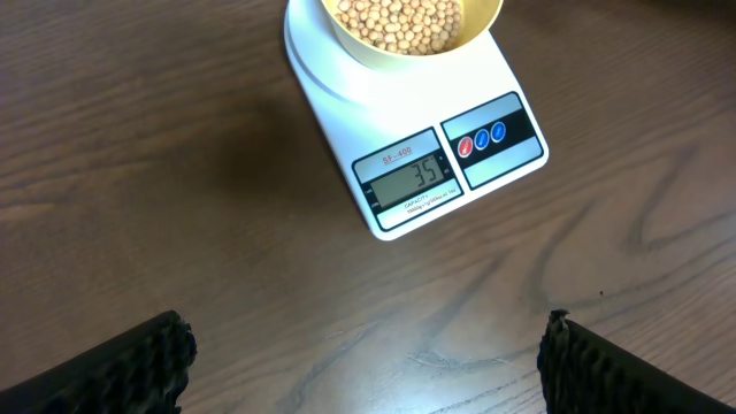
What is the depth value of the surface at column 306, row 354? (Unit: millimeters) 263 mm
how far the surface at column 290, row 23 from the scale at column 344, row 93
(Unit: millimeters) 63 mm
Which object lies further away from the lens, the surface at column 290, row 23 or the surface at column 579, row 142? The surface at column 579, row 142
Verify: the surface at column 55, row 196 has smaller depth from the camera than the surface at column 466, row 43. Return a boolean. False
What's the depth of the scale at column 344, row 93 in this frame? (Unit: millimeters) 264 mm
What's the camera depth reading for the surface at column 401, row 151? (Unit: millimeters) 271 mm
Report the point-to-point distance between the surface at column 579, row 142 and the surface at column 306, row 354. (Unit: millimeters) 273 mm
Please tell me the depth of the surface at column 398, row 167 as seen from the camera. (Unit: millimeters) 270 mm
